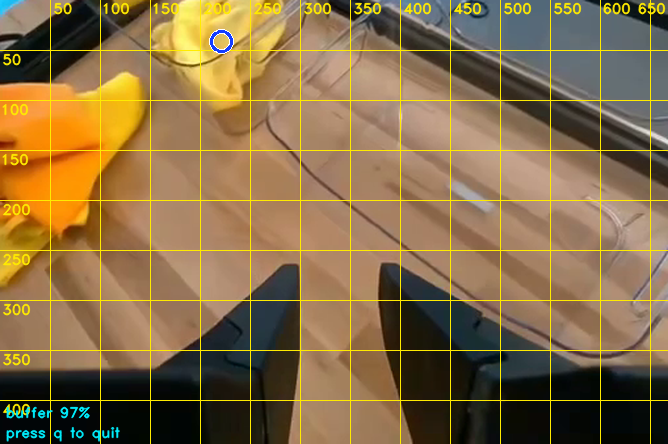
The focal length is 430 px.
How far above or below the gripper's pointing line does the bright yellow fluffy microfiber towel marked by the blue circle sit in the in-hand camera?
6.5 centimeters up
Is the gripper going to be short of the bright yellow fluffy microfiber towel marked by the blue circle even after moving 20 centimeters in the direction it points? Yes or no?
yes
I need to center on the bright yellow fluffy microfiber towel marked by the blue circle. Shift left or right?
left
